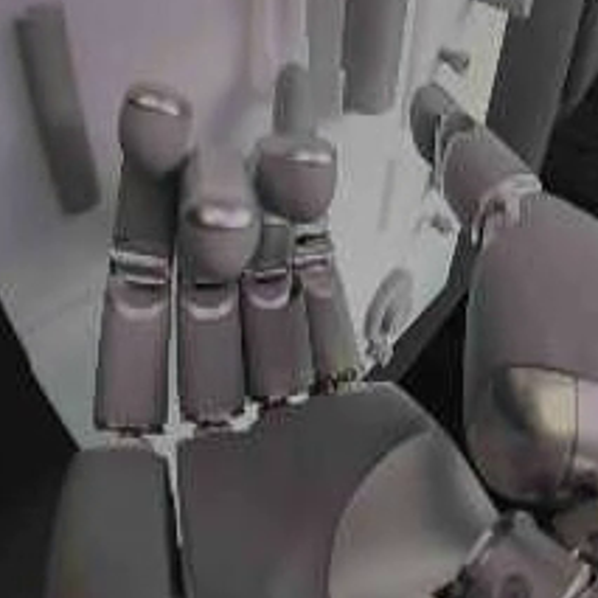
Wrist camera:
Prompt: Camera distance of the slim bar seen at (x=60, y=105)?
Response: 102 millimeters

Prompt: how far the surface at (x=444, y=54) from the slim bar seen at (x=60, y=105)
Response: 214 millimeters

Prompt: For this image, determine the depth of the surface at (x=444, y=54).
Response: 203 millimeters

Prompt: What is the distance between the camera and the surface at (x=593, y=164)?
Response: 1265 millimeters

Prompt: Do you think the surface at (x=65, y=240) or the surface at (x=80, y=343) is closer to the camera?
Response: The surface at (x=65, y=240)

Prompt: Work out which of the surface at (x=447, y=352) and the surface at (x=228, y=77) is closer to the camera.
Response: The surface at (x=228, y=77)

